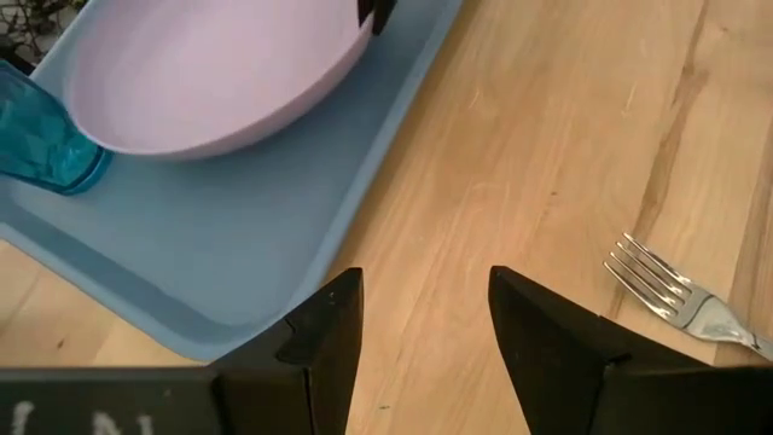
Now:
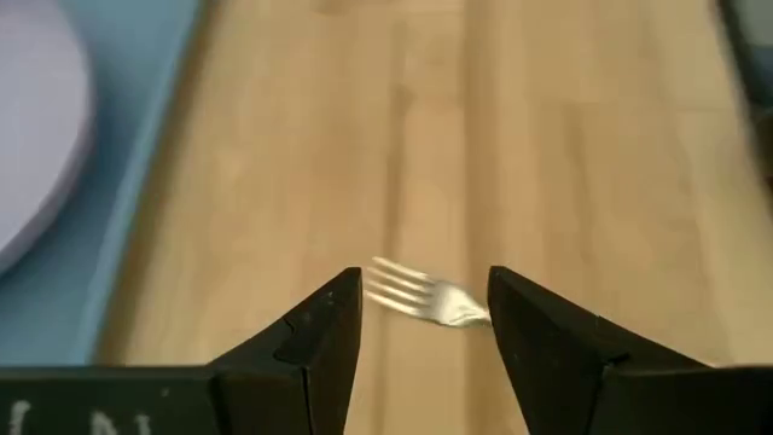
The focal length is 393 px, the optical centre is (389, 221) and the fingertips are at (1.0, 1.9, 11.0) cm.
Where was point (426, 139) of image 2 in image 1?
[715, 127]
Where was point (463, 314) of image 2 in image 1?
[722, 332]
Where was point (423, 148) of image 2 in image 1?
[708, 135]
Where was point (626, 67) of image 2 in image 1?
out of view
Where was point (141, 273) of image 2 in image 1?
[384, 186]
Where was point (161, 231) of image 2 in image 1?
[408, 154]
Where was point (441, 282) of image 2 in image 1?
[699, 289]
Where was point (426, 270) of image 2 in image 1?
[683, 271]
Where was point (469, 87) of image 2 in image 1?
out of view
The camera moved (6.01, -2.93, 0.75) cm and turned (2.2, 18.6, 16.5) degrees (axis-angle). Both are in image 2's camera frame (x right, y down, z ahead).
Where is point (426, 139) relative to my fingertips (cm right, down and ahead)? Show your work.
Same point in image 1: (715, 127)
Lens distortion: small
With the camera's turn undone = (715, 127) rotated by (-2.2, -18.6, -16.5) degrees = (511, 100)
Parallax in x = 511 - 426 = 85 px
Pixels from centre = 511 - 389 = 122 px
Depth = (focal length * move right - pixels from centre * move ahead) / parallax = (393 * 6.01 - 122 * 0.75) / 85 = (2361.93 - 91.5) / 85 = 2270.43 / 85 = 26.7 cm
Right of the camera = (x - centre x) * depth / focal length = (426 - 389) * 26.7 / 393 = 2.5 cm
Down from the camera = (y - centre y) * depth / focal length = (139 - 221) * 26.7 / 393 = -5.6 cm
From the fingertips = (right, down, depth) - fingertips = (2.5, -5.6, 26.7) - (1.0, 1.9, 11.0) = (1.5, -7.5, 15.7) cm
Between the fingers? no
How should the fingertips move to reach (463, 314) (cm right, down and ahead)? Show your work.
Same point in image 1: (722, 332)
Lens distortion: small
With the camera's turn undone = (722, 332) rotated by (-2.2, -18.6, -16.5) degrees = (563, 261)
Parallax in x = 563 - 463 = 100 px
Pixels from centre = 563 - 389 = 174 px
Depth = (focal length * move right - pixels from centre * move ahead) / parallax = (393 * 6.01 - 174 * 0.75) / 100 = (2361.93 - 130.5) / 100 = 2231.43 / 100 = 22.3 cm
Right of the camera = (x - centre x) * depth / focal length = (463 - 389) * 22.3 / 393 = 4.2 cm
Down from the camera = (y - centre y) * depth / focal length = (314 - 221) * 22.3 / 393 = 5.3 cm
From the fingertips = (right, down, depth) - fingertips = (4.2, 5.3, 22.3) - (1.0, 1.9, 11.0) = (3.2, 3.4, 11.3) cm
Between the fingers? no
